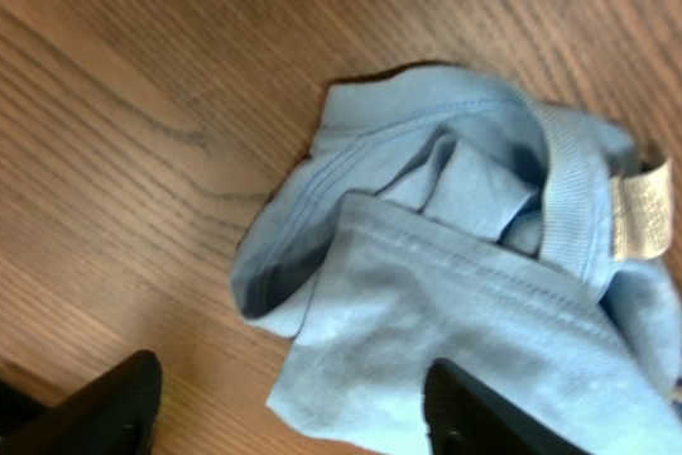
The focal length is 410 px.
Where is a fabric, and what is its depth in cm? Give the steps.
Pixel: (427, 254)
Opposite edges: (236, 260), (614, 260)
Size in the image = 614 - 236 = 378 px
True size: about 14.7 cm
Distance from the camera = focal length * true size / size in the image = 410 * 14.7 / 378 = 15.9 cm
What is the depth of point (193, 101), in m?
0.160
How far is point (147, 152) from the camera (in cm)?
17.0
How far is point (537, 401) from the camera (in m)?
0.153
